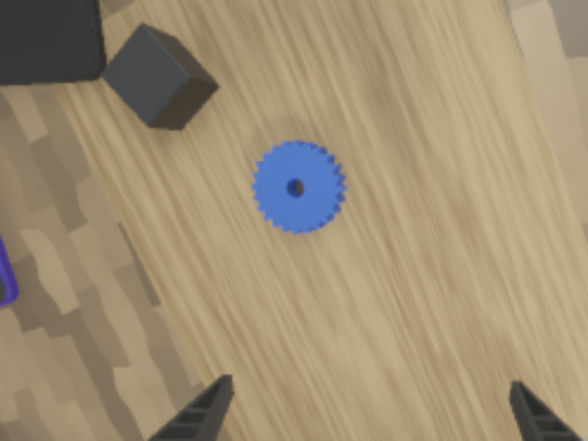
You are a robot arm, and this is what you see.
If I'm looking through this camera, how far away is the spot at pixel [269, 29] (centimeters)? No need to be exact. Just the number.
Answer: 26
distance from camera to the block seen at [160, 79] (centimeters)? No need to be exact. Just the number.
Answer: 25
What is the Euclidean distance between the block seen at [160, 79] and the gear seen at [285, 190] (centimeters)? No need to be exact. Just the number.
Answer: 7
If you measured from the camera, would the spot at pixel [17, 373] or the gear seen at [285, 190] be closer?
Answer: gear seen at [285, 190]
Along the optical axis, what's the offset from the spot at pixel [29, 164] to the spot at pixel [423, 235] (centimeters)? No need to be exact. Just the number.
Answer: -6
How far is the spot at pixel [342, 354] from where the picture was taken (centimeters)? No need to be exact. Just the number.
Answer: 27
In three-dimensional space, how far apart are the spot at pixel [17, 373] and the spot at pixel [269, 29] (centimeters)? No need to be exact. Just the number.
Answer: 26
